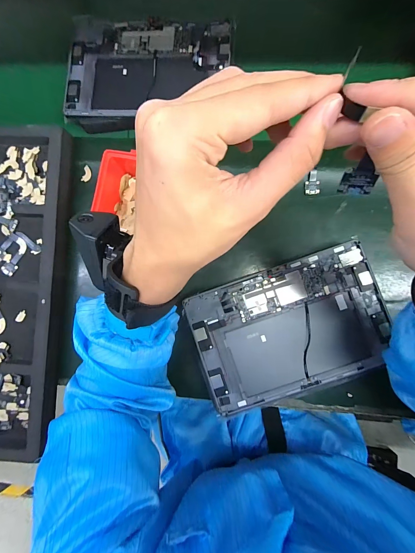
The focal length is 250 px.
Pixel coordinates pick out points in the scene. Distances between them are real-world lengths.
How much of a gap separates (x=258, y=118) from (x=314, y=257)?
0.272 meters

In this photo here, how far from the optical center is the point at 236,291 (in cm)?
34.8

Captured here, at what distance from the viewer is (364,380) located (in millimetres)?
344

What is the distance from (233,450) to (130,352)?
0.323m

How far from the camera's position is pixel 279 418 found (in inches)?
17.04

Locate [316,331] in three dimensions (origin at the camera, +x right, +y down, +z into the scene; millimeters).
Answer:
(147, 73, 336)

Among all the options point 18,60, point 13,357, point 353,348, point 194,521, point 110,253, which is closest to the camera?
point 110,253

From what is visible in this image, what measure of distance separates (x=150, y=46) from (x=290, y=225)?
35.5cm

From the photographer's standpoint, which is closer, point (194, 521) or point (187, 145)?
point (187, 145)

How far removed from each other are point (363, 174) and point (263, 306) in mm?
219

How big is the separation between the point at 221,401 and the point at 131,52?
0.542 meters

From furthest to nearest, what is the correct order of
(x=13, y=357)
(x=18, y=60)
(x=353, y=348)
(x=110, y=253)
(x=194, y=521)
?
(x=18, y=60)
(x=13, y=357)
(x=353, y=348)
(x=194, y=521)
(x=110, y=253)

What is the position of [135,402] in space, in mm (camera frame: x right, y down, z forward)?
(-81, 142, 284)

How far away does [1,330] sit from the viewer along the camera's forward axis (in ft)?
1.258

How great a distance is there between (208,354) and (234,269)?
0.447ft

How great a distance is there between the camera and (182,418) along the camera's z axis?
1.640ft

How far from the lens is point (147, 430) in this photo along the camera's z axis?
0.295 meters

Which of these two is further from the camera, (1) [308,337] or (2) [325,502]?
(1) [308,337]

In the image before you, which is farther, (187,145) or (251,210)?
(251,210)

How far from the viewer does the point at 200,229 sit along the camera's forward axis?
0.439 ft

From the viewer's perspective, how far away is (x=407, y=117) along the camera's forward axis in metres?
0.111

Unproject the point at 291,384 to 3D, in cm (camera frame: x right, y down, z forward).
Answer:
(11.4, 14.5, 33.8)

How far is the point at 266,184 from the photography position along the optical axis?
0.427ft
